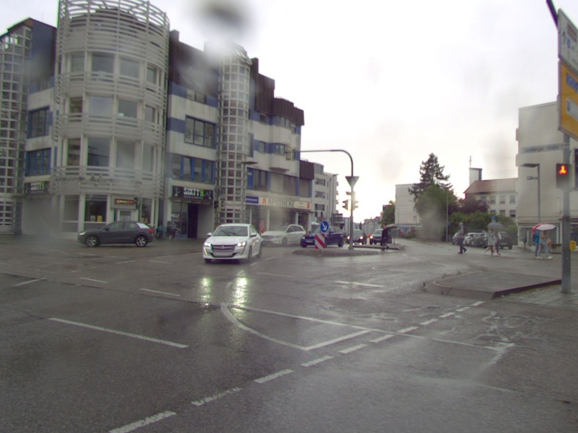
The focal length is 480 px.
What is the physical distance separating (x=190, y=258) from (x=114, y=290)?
1050 cm

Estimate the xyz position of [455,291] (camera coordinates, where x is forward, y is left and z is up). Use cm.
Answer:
(1010, -360, -158)

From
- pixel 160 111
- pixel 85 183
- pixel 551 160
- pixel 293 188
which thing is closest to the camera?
pixel 85 183

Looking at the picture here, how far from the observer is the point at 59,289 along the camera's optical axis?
1112cm

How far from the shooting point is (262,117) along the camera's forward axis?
164 ft

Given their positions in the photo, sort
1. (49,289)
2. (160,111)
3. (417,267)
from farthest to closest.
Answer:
(160,111), (417,267), (49,289)

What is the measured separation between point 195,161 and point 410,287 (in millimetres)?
34038

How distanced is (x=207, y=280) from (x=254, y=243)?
5996 mm

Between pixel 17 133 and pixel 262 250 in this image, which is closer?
pixel 262 250

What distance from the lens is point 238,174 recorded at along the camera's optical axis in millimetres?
45151

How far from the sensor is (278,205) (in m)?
51.3

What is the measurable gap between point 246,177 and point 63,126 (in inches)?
529

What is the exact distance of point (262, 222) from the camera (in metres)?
60.0

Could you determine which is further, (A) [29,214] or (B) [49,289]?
(A) [29,214]

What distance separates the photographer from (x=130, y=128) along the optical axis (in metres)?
36.4

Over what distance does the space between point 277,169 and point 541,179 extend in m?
27.0

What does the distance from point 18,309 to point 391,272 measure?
10.1m

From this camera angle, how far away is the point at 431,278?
13.4 metres

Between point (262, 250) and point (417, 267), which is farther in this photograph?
point (262, 250)

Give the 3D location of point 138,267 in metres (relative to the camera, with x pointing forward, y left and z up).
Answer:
(16.98, 5.13, -1.69)

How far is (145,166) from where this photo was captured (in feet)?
136

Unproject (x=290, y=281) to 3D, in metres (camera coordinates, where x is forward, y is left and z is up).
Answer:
(12.89, -0.05, -1.69)

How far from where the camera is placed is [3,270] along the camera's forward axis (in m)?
15.5
